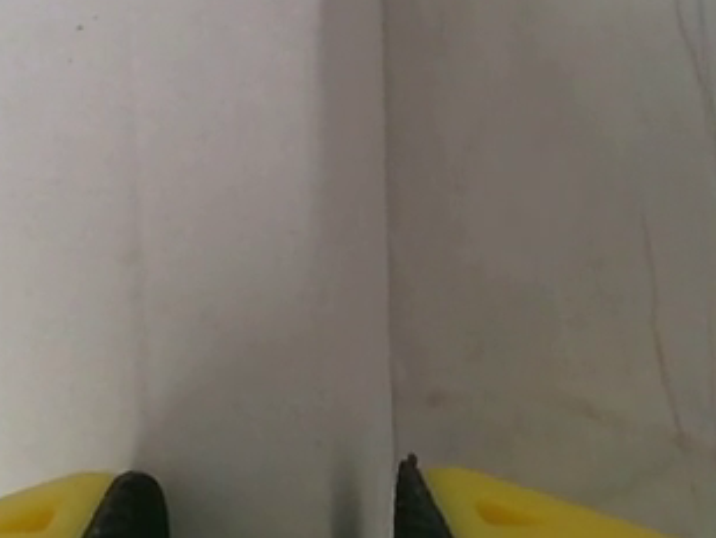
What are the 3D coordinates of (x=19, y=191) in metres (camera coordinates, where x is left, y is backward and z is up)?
(0.037, -0.096, 0.008)

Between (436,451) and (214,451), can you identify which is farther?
(436,451)

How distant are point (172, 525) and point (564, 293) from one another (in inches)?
1.94

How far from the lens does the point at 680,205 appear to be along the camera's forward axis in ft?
0.330

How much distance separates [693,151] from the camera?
0.326 feet

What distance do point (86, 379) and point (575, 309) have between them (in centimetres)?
5.4

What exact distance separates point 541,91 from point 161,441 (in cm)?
5.6

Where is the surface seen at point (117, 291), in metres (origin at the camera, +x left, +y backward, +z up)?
(0.025, -0.091, -0.002)

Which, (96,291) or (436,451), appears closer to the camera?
(96,291)

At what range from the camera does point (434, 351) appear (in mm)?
111

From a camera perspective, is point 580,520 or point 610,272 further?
point 610,272

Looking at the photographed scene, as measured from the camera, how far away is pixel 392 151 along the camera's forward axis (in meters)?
0.108

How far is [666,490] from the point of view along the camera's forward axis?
10.6cm

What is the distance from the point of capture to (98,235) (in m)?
0.092

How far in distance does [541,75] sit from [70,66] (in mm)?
52

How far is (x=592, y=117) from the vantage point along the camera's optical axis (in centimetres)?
10.1

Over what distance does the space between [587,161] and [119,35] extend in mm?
52

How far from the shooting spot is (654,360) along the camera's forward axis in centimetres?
10.4

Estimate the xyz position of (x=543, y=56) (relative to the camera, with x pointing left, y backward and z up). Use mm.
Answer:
(-20, -102, 24)

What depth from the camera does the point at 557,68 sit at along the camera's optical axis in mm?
101
